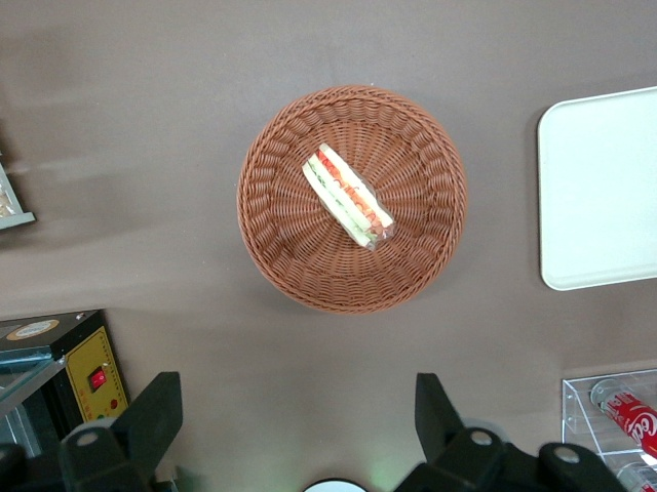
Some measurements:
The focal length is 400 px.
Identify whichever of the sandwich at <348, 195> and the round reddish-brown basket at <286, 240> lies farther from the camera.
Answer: The round reddish-brown basket.
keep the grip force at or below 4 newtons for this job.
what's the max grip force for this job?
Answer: the max grip force is 4 newtons.
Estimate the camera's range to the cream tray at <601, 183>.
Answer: 551 mm.
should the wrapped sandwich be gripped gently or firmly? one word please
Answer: gently
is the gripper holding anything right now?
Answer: no, the gripper is empty and its fingers are open.
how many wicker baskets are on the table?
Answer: there is one wicker basket.
